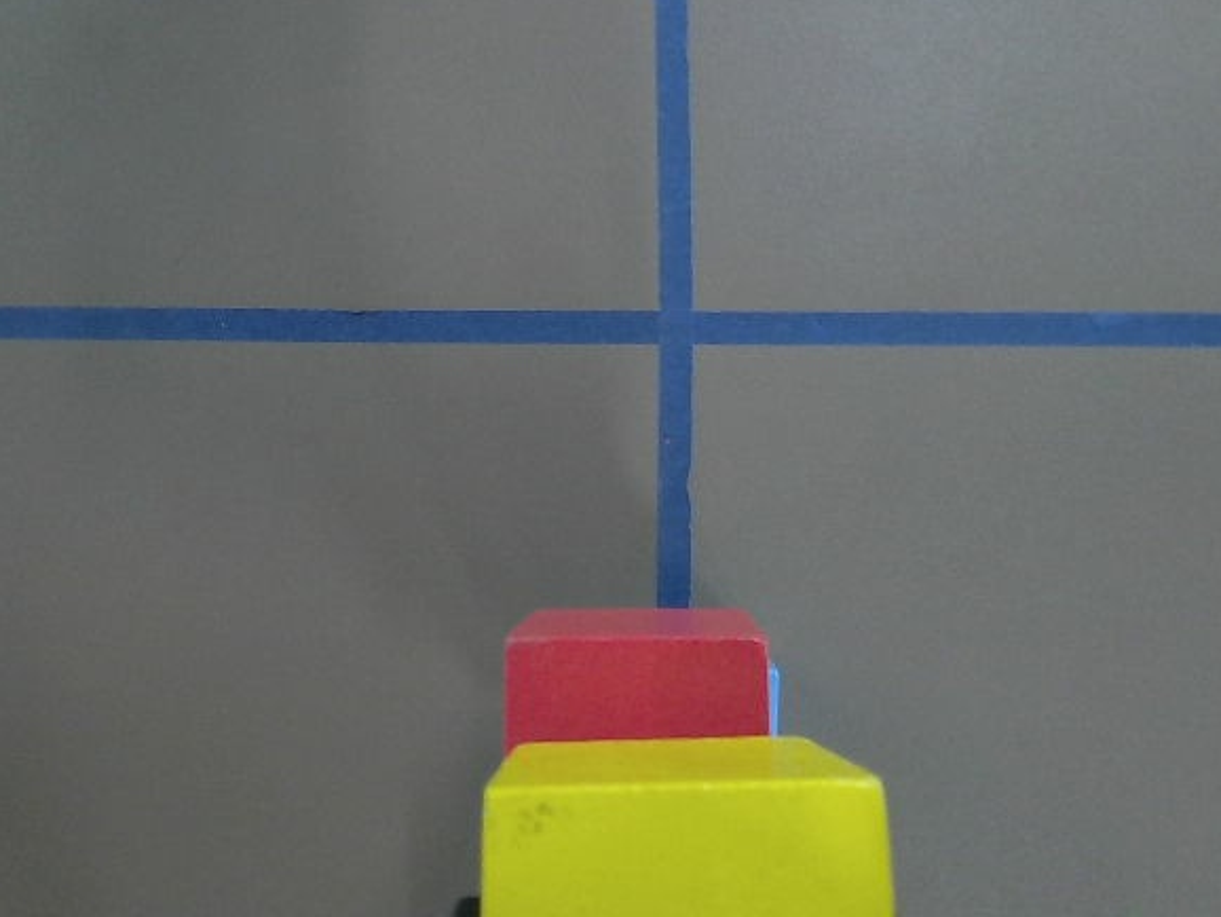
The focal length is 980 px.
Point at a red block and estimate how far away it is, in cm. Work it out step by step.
Pixel: (594, 675)
Edges: (508, 681), (765, 673)
Apparent size = √((765 − 508)² + (681 − 673)²) = 257 px
Actual size ≈ 4.9 cm
Depth = focal length × actual size ÷ apparent size = 980 × 4.9 ÷ 257 = 18.7 cm
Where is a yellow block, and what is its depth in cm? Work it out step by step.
Pixel: (702, 827)
Edges: (484, 827), (886, 827)
Apparent size = 886 − 484 = 402 px
Actual size ≈ 5.4 cm
Depth = focal length × actual size ÷ apparent size = 980 × 5.4 ÷ 402 = 13.2 cm
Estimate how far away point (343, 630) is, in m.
0.288
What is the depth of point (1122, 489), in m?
0.281
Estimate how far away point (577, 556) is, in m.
0.286
